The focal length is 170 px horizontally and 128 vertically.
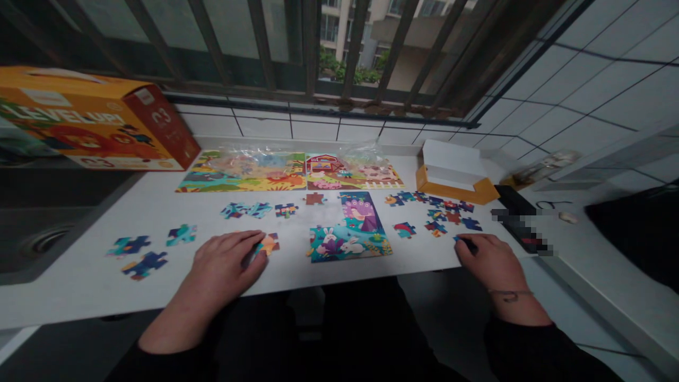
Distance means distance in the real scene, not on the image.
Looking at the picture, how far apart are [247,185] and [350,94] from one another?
1.460ft

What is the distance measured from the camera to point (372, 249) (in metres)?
0.368

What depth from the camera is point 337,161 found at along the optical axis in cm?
59.1

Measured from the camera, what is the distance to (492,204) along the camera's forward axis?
540 millimetres

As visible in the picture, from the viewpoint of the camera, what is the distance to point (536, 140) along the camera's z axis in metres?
0.631

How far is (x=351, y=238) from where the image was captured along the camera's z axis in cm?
38.0

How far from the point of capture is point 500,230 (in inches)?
18.26

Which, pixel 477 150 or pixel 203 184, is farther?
pixel 477 150

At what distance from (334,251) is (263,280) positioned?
13.9cm

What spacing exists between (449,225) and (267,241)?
45.0cm

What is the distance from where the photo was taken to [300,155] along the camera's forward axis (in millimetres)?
586

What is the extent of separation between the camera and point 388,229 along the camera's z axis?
41.4 centimetres

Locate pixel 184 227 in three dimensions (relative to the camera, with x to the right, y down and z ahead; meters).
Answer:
(-0.323, 0.096, 0.343)

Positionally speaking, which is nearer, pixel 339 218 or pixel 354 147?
pixel 339 218

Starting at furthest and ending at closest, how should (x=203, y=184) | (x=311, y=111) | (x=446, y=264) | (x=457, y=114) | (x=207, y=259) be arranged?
(x=457, y=114) → (x=311, y=111) → (x=203, y=184) → (x=446, y=264) → (x=207, y=259)

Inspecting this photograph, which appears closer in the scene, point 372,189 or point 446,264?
point 446,264

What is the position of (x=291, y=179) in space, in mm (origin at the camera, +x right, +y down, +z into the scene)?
(-154, -47, 491)

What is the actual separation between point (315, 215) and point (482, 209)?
0.499 meters

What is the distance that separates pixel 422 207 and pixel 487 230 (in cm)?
17.9

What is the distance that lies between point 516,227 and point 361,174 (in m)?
0.472

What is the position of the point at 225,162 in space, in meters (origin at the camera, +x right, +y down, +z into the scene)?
(-0.335, -0.112, 0.478)

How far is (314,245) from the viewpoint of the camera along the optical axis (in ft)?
1.173

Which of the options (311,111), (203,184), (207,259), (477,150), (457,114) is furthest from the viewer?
(477,150)
